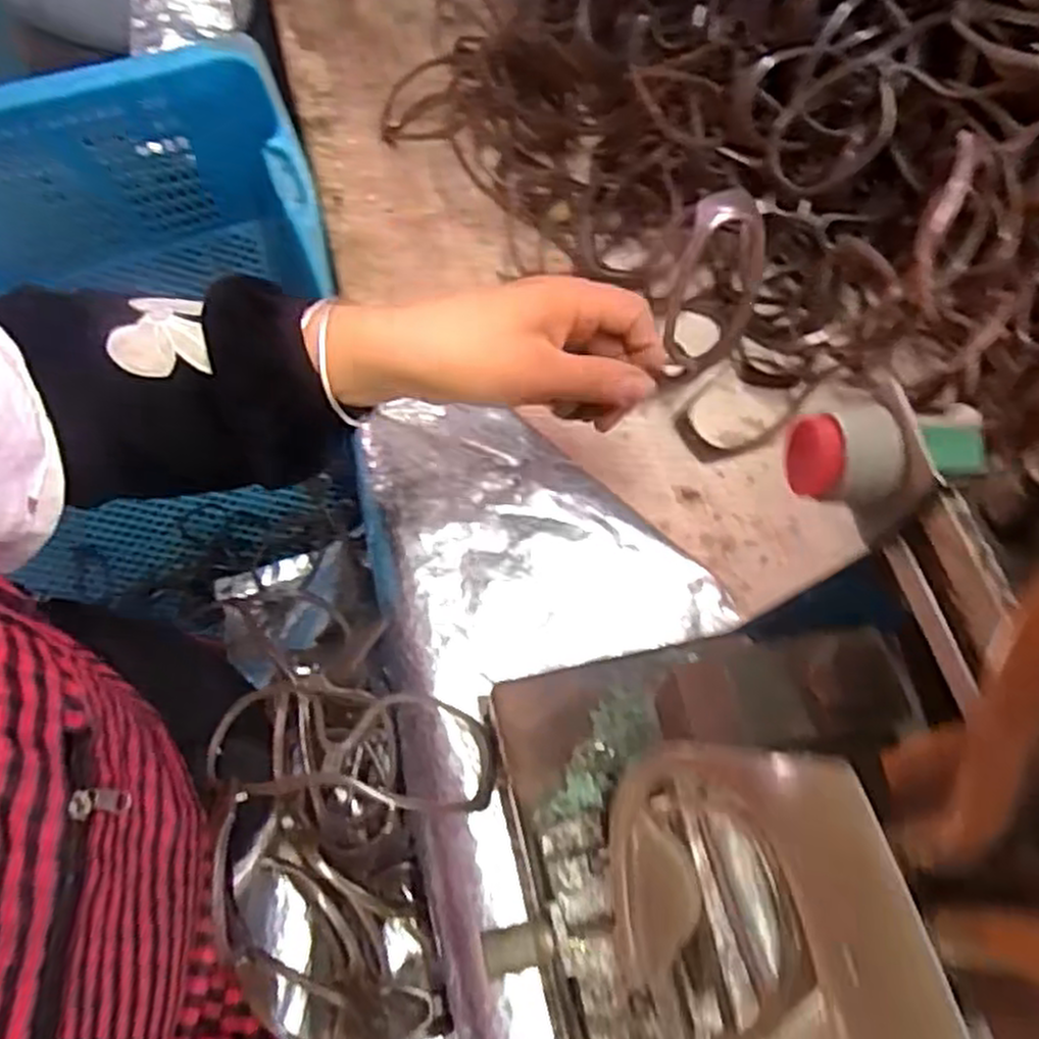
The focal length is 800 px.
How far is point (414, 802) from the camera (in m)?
0.378
